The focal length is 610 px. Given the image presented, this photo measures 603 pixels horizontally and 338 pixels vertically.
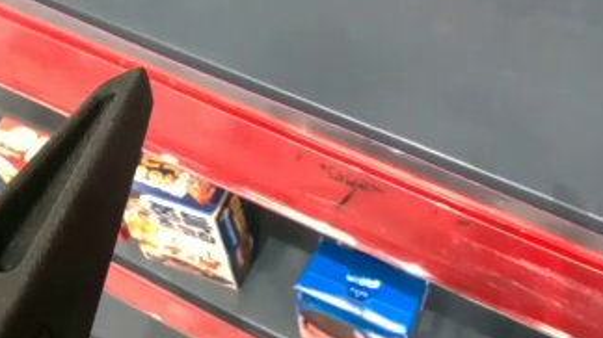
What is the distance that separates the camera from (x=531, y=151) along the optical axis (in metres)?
0.240

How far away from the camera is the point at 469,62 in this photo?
26.2 cm

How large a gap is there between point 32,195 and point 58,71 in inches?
8.93

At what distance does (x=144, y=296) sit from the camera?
2.067 feet

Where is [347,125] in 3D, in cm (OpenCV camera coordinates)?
(1.9, -1.8, 24.9)

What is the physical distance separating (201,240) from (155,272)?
0.101 m

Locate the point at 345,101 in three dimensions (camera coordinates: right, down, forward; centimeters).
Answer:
(1.8, -2.9, 25.1)

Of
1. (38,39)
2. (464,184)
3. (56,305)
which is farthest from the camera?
(38,39)

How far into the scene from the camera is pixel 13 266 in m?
0.083

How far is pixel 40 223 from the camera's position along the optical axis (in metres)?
0.089

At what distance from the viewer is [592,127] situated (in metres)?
0.244

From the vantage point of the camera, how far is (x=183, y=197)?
0.498 metres

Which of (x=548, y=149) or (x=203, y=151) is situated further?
(x=203, y=151)

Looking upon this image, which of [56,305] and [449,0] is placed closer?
[56,305]

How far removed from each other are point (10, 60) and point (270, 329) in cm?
35.4

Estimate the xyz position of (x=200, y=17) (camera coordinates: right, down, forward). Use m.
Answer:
(-0.047, -0.070, 0.275)

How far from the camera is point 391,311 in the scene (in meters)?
0.458

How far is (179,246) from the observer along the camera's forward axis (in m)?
0.567

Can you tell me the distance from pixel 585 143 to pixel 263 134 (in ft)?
0.447

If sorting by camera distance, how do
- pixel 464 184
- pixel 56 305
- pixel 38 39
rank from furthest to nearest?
pixel 38 39
pixel 464 184
pixel 56 305

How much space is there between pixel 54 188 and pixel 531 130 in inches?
7.89

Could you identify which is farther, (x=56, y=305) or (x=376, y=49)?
(x=376, y=49)

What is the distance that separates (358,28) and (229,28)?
58 millimetres
